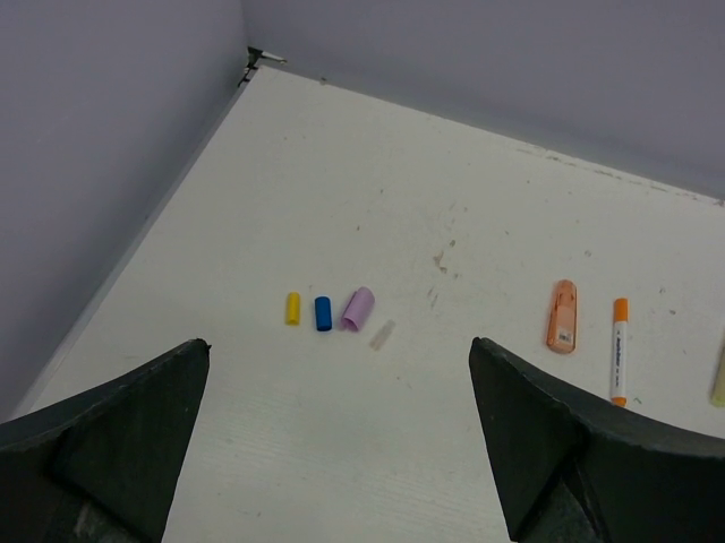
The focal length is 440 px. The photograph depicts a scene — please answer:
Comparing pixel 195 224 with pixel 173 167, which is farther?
pixel 173 167

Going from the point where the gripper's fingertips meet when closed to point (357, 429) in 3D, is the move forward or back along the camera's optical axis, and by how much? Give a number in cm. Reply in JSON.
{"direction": "forward", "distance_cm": 23.0}

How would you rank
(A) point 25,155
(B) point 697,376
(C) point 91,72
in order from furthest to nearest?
(B) point 697,376 → (C) point 91,72 → (A) point 25,155

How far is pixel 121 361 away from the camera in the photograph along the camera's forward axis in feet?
1.249

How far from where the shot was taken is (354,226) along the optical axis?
48.7cm

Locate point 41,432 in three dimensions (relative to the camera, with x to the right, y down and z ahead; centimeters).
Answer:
(-5.6, 2.7, 7.5)

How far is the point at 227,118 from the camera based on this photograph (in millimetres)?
550

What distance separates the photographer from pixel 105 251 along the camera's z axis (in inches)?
17.99

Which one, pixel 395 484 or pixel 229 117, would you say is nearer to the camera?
pixel 395 484

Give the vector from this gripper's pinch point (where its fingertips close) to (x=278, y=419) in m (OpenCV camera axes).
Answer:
(-0.069, 0.098, 0.225)

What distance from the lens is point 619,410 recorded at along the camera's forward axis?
90 mm

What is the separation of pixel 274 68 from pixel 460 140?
277 mm

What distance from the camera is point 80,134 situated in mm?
381

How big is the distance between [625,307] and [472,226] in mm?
184

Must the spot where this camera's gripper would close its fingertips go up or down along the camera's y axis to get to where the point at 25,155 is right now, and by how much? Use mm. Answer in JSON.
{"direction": "up", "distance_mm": 116}

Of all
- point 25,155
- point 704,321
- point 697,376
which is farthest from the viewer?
point 704,321

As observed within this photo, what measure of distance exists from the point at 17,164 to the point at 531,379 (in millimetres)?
393

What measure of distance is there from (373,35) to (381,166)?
0.186m

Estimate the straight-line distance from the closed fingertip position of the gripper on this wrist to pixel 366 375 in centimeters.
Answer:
26.4

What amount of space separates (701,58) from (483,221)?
0.304m

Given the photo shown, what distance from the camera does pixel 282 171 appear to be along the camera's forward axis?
0.515m

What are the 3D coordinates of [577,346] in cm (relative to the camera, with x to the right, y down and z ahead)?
(21.1, 7.3, 44.6)

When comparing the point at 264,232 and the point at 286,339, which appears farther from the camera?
the point at 264,232

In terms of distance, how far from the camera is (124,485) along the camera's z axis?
93 millimetres

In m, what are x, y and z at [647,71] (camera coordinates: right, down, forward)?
(0.330, -0.242, 0.519)

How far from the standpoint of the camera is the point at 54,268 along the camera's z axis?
0.395m

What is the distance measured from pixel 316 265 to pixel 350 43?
33.2 cm
